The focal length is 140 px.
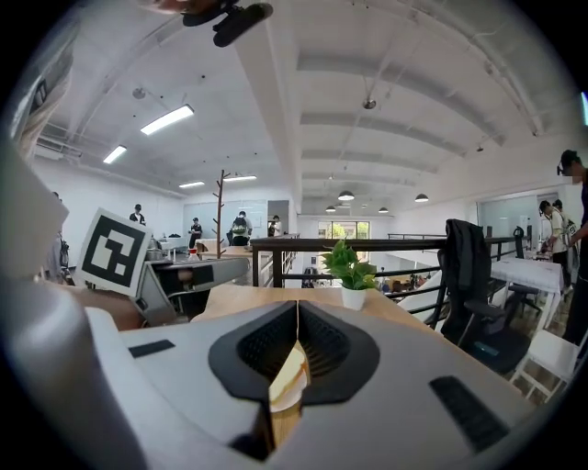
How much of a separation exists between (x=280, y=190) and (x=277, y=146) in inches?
156.36

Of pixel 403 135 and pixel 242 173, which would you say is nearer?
pixel 403 135

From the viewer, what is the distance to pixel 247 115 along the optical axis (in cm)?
251.2

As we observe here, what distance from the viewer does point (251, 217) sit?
5.557 metres

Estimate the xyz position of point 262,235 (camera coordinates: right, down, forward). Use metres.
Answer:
(-1.407, 0.085, 5.563)

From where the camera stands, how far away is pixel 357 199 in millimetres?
6417

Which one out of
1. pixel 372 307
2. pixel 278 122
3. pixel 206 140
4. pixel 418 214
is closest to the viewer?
pixel 372 307

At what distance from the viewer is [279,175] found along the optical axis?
5404 millimetres

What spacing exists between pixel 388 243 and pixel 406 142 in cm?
427.7

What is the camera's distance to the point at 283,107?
3.209 ft

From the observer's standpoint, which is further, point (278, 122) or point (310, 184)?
point (310, 184)

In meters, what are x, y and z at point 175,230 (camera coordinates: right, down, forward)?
(-5.636, -0.118, 5.290)

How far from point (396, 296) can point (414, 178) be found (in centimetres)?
646.3

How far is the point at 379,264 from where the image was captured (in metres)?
6.152

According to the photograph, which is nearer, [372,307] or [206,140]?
[372,307]

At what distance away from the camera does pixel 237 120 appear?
2.643 m

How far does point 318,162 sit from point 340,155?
2.598 feet

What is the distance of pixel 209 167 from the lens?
4759 millimetres

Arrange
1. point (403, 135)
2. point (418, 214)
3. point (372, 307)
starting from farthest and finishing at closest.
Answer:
point (418, 214), point (403, 135), point (372, 307)

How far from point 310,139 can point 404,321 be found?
4.293m

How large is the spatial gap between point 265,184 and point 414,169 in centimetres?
593.9

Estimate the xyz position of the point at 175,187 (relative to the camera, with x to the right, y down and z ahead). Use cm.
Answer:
(-561.8, -212.7, 509.3)

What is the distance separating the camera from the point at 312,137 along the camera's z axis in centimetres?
335.2
